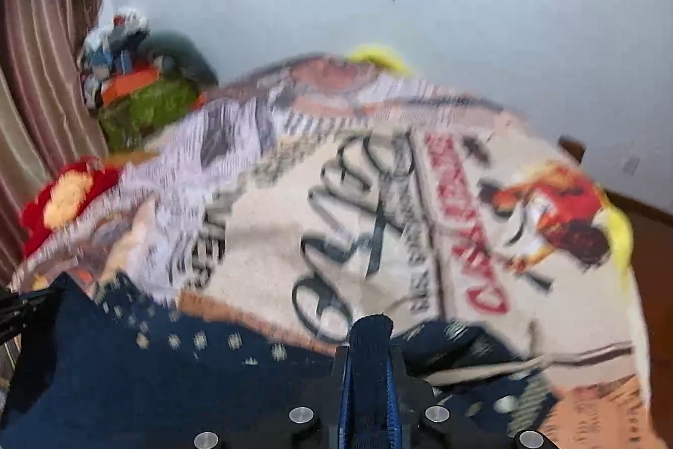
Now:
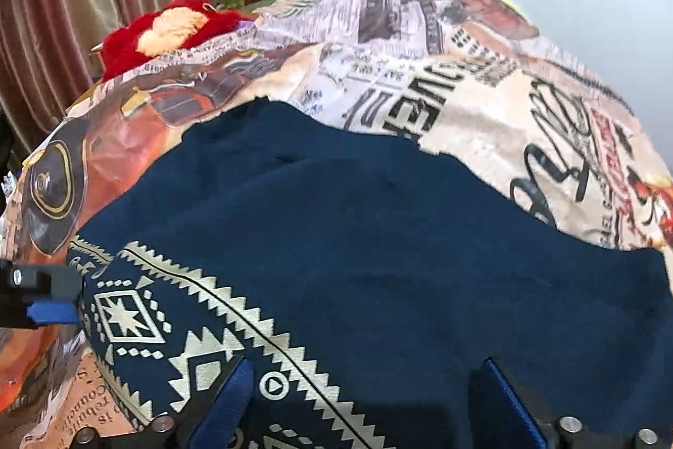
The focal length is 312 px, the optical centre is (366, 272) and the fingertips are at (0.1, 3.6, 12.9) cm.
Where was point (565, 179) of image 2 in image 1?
[351, 256]
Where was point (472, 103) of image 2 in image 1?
[246, 218]
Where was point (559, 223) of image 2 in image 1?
[355, 311]
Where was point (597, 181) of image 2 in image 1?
[400, 236]
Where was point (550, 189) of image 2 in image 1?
[337, 276]
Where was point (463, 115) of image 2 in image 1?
[241, 234]
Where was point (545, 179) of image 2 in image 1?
[328, 268]
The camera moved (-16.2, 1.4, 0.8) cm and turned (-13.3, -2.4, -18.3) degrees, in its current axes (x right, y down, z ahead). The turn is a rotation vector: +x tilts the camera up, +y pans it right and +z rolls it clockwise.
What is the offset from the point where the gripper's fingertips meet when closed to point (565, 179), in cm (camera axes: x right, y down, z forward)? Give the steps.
In image 1: (351, 256)
Lens distortion: too large to triangulate
Depth ≈ 22.2 cm
Right of the camera ≈ 17.3 cm
Down from the camera ≈ -8.1 cm
From the fingertips = (right, down, depth) − fingertips = (17.3, -8.1, 22.2) − (0.1, 3.6, 12.9) = (17.2, -11.7, 9.3) cm
If I closed now, would that point be between the fingertips? no
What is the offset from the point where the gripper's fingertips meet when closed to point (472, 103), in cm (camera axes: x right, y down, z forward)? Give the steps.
In image 1: (246, 218)
Lens distortion: too large to triangulate
Depth ≈ 23.9 cm
Right of the camera ≈ 9.6 cm
Down from the camera ≈ -15.2 cm
From the fingertips = (right, down, depth) − fingertips = (9.6, -15.2, 23.9) − (0.1, 3.6, 12.9) = (9.5, -18.8, 11.0) cm
If I closed now, would that point be between the fingertips? no
